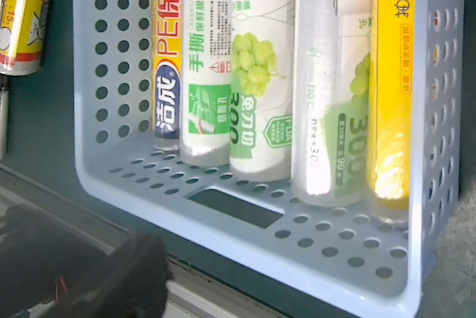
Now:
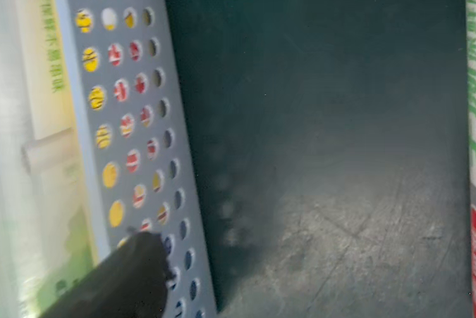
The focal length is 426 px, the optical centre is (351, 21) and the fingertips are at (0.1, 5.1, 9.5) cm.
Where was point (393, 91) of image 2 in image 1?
out of view
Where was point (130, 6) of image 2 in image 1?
out of view
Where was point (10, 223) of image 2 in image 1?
[316, 51]
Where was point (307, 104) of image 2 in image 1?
out of view
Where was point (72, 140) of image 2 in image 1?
out of view
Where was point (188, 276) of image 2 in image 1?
[447, 153]
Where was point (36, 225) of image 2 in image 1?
[333, 60]
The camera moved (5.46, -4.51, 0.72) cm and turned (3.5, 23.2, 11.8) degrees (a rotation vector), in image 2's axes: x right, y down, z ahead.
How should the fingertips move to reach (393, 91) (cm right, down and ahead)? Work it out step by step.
Same point in image 1: out of view, so can't triangulate
Depth ≈ 23.0 cm
Right of the camera ≈ 2.3 cm
Down from the camera ≈ 3.5 cm
From the fingertips = (right, down, depth) - fingertips = (2.3, 3.5, 23.0) - (0.1, 5.1, 9.5) = (2.2, -1.6, 13.5) cm
If I closed now, would that point be between the fingertips? no
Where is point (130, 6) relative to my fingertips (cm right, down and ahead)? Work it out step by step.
Same point in image 1: out of view, so can't triangulate
Depth ≈ 20.4 cm
Right of the camera = (x - centre x) * depth / focal length = (130 - 351) * 20.4 / 426 = -10.6 cm
Down from the camera = (y - centre y) * depth / focal length = (6 - 21) * 20.4 / 426 = -0.7 cm
From the fingertips = (right, down, depth) - fingertips = (-10.6, -0.7, 20.4) - (0.1, 5.1, 9.5) = (-10.7, -5.8, 10.9) cm
If I closed now, would that point be between the fingertips? no
